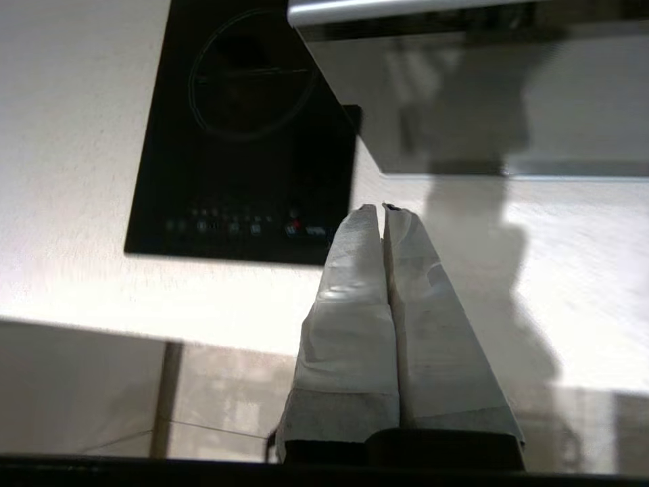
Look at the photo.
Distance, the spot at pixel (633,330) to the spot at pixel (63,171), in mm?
approx. 744 millimetres

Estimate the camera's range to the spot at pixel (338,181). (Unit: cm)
approx. 49.7 centimetres

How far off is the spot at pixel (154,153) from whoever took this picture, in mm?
approx. 595 millimetres

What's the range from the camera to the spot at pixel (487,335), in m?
approx. 0.424 metres

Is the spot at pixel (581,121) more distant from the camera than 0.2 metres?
yes

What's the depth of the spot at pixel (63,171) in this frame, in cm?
approx. 65.1 centimetres

